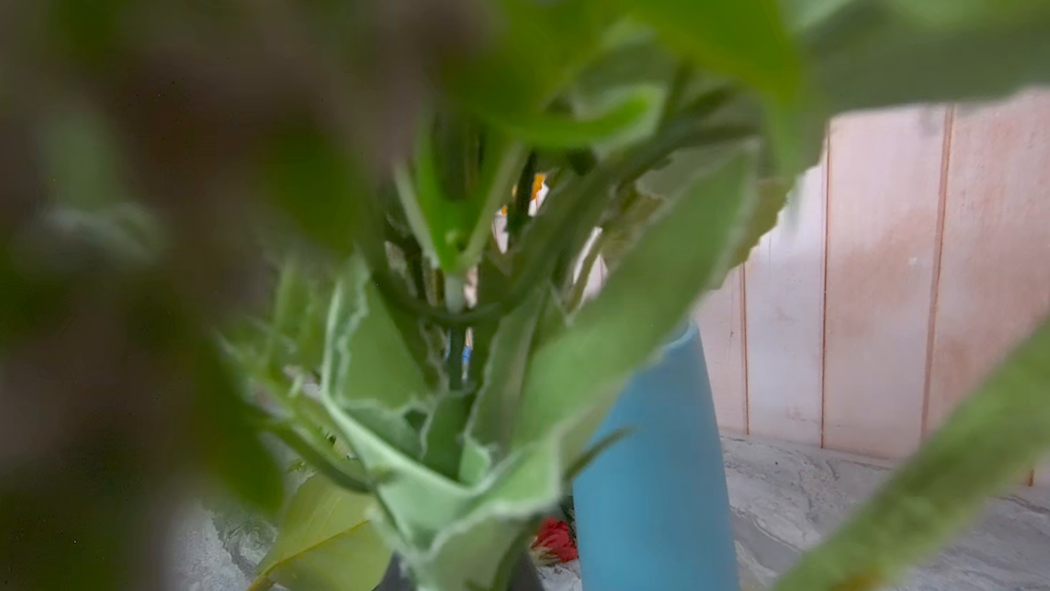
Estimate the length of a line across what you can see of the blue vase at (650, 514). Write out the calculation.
Physical span ≈ 8.5 cm
Edges: (576, 522), (730, 507)
Apparent span = √((730 − 576)² + (522 − 507)²) = 155 px
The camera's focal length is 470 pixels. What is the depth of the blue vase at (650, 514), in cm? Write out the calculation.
Distance from the camera = focal length × physical span ÷ apparent span = 470 × 8.5 ÷ 155 = 25.8 cm
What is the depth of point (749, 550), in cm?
36.7
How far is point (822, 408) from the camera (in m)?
0.467
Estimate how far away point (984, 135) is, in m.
0.355
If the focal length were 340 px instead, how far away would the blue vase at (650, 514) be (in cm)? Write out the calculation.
Distance from the camera = focal length × physical span ÷ apparent span = 340 × 8.5 ÷ 155 = 18.6 cm
